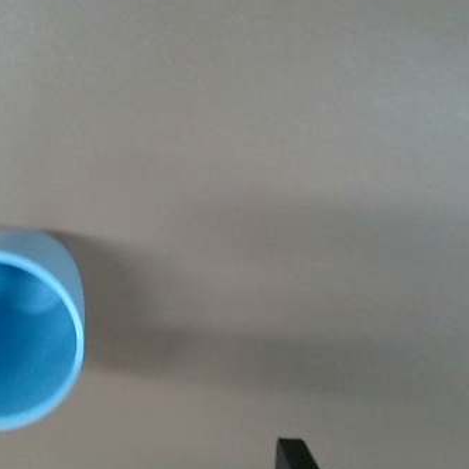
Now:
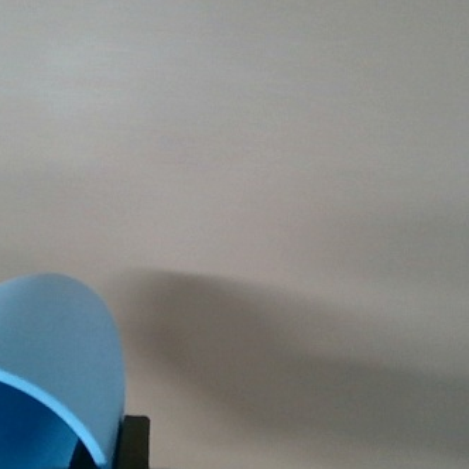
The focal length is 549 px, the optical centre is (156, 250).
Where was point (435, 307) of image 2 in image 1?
[10, 207]
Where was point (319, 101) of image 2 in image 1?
out of view
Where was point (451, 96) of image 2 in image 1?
[7, 39]
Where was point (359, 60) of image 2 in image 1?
out of view
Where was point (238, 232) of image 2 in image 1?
out of view
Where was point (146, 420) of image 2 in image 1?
on the gripper
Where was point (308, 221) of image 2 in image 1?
out of view
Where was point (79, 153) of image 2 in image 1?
out of view
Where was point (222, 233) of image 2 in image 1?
out of view
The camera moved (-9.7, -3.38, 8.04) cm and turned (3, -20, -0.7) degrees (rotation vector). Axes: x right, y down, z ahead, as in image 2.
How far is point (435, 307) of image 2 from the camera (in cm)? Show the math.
Same point in image 1: (10, 207)
Lens distortion: small
With the camera's turn undone = (10, 207) rotated by (-3, 20, 0.7) degrees = (206, 236)
Disparity in x = 206 - 435 = -229 px
Pixels from centre = 206 - 156 = 50 px
Depth = (focal length · move right - pixels from centre · move ahead) / disparity = (549 · (-9.7) - 50 · 8.04) / (-229) = (-5325.3 - 402) / (-229) = -5727.3 / (-229) = 25.0 cm
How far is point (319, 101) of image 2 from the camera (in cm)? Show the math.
Same point in image 1: out of view, so can't triangulate
Depth by eye ≈ 24.5 cm
